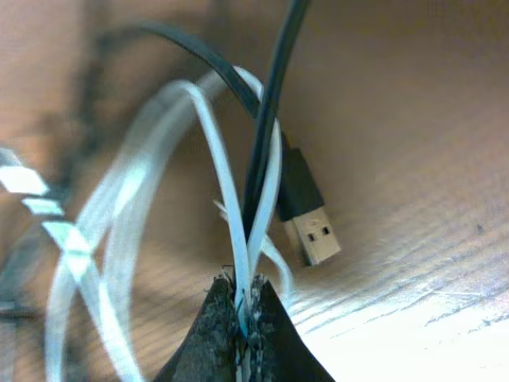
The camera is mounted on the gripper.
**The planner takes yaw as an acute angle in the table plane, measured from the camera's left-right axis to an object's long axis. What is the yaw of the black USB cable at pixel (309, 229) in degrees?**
68°.

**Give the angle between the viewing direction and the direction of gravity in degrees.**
13°.

